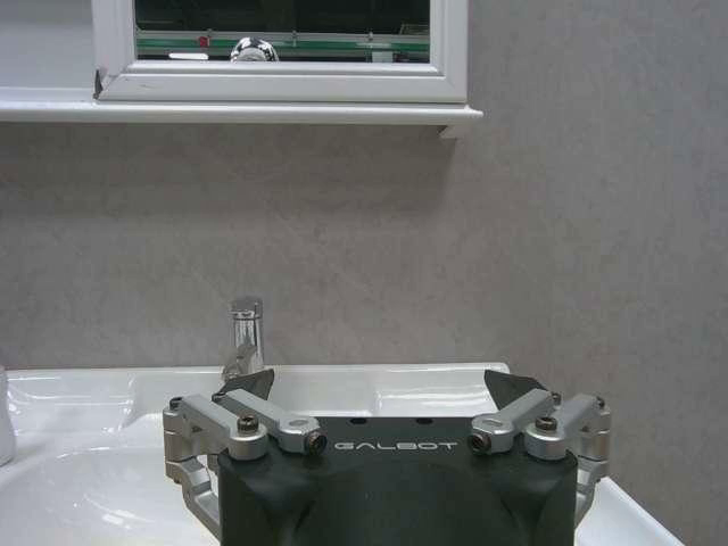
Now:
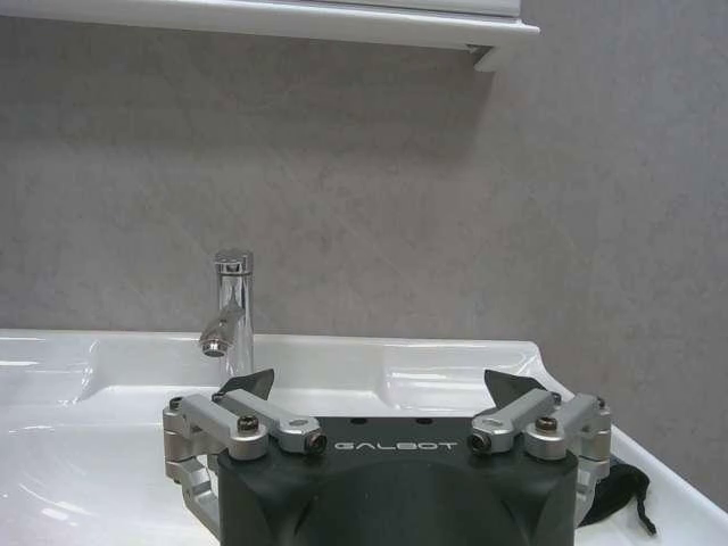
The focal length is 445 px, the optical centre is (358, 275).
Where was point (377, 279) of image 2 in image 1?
[367, 315]
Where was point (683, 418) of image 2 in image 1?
[645, 424]
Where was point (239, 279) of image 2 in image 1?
[251, 322]
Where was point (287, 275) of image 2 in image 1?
[291, 315]
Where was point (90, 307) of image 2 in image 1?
[129, 348]
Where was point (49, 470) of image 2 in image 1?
[104, 484]
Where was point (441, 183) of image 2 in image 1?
[417, 232]
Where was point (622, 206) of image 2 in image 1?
[574, 243]
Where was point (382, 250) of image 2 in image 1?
[370, 291]
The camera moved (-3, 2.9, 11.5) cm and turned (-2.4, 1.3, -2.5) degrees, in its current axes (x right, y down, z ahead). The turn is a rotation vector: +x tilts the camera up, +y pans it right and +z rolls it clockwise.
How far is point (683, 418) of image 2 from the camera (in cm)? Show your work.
In image 1: (645, 424)
Lens distortion: small
With the camera's turn undone = (645, 424) rotated by (2.4, -1.3, 2.5) degrees = (621, 413)
Parallax in x = 621 - 683 = -62 px
Pixels from centre = 621 - 358 = 263 px
Depth = (focal length * move right - pixels from centre * move ahead) / parallax = (445 * (-3) - 263 * 11.5) / (-62) = (-1335 - 3024.5) / (-62) = -4359.5 / (-62) = 70.3 cm
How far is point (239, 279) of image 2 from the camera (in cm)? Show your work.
In image 1: (251, 322)
Lens distortion: small
With the camera's turn undone = (251, 322) rotated by (2.4, -1.3, 2.5) degrees = (239, 299)
Parallax in y = 299 - 279 = 20 px
Pixels from centre = 299 - 275 = 24 px
Depth = (focal length * move down - pixels from centre * move ahead) / parallax = (445 * 2.9 - 24 * 11.5) / 20 = (1290.5 - 276) / 20 = 1014.5 / 20 = 50.7 cm
